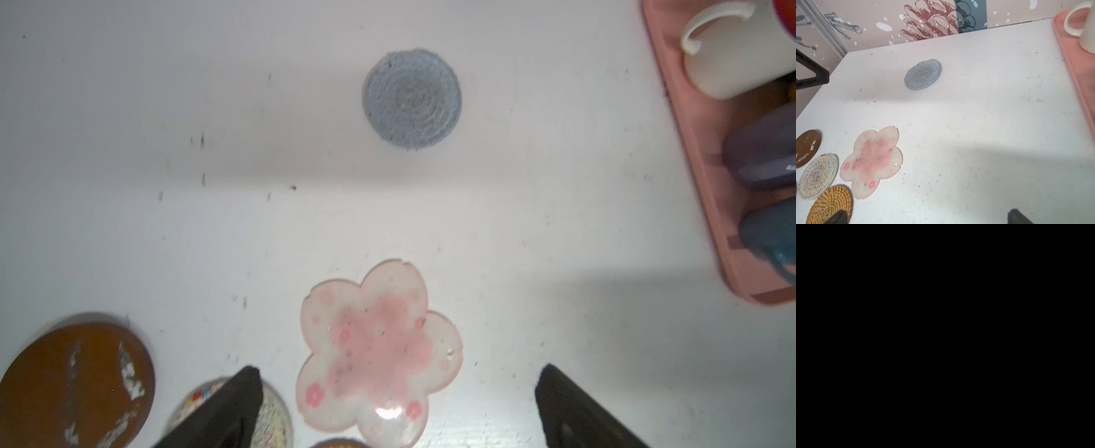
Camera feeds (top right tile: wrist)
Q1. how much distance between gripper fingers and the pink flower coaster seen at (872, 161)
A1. 278 mm

